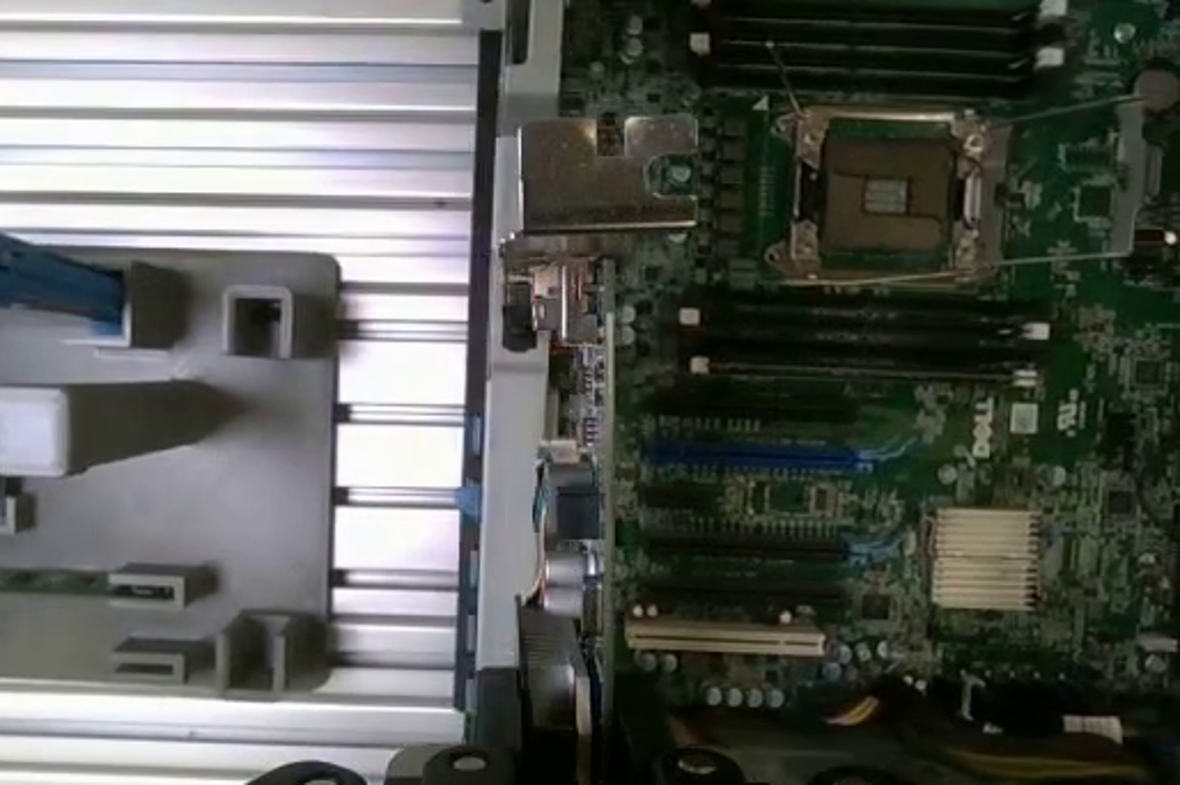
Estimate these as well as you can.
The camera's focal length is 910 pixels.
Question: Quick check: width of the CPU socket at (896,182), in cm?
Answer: 8.5 cm

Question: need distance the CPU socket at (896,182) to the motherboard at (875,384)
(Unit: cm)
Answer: 8.8 cm

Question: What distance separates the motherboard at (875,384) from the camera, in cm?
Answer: 39.7 cm

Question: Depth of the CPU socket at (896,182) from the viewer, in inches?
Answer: 15.4 in

